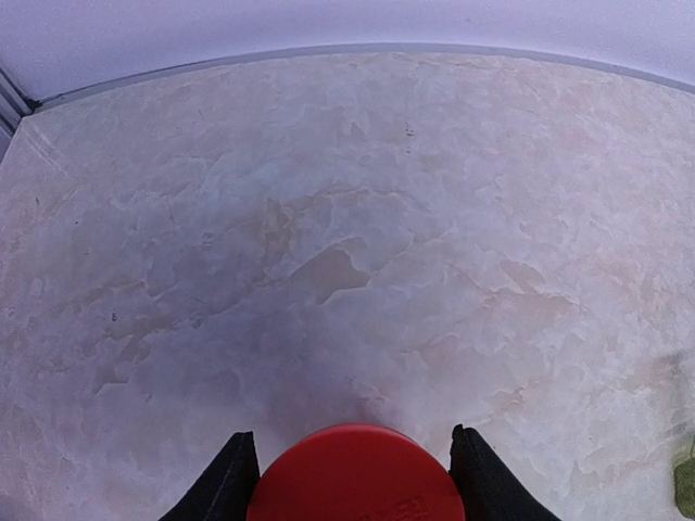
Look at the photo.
> i need the depth for the red cap at <353, 478>
Answer in a sentence.
Looking through the camera, the red cap at <353, 478> is about 8 cm away.
> Which lies at a shorter distance from the camera: the spot at pixel <658, 382> or the spot at pixel <607, 500>? Answer in a sentence.
Of the spot at pixel <658, 382> and the spot at pixel <607, 500>, nearest the camera position is the spot at pixel <607, 500>.
> What's the depth to the spot at pixel <575, 363>? Answer in a sentence.
The distance between the camera and the spot at pixel <575, 363> comes out to 19 cm.
> how far away is the spot at pixel <209, 262> from the camera in this shot
Answer in a sentence.
The estimated depth of the spot at pixel <209, 262> from the camera is 22 cm.
> I'd like the distance from the camera to the spot at pixel <484, 303>. Answer in a sentence.
The camera sees the spot at pixel <484, 303> at a depth of 20 cm.
> Is the spot at pixel <184, 87> at a shallower depth than the spot at pixel <517, 282>? Return a boolean.
False
